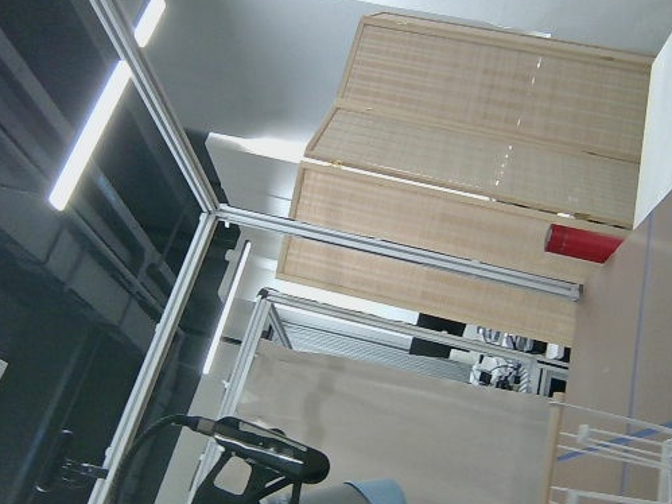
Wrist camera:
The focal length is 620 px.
If I'm looking through this camera, how far away is the spot at (660,232)? Round it.
1.0 m.
If I'm looking through this camera, how far away is the spot at (307,278)? Round it.
2.0 m.
If I'm looking through this camera, how far away is the spot at (306,411)? Round it.
1.9 m.
If I'm looking through this camera, how far away is the spot at (260,382)? Round it.
2.0 m.
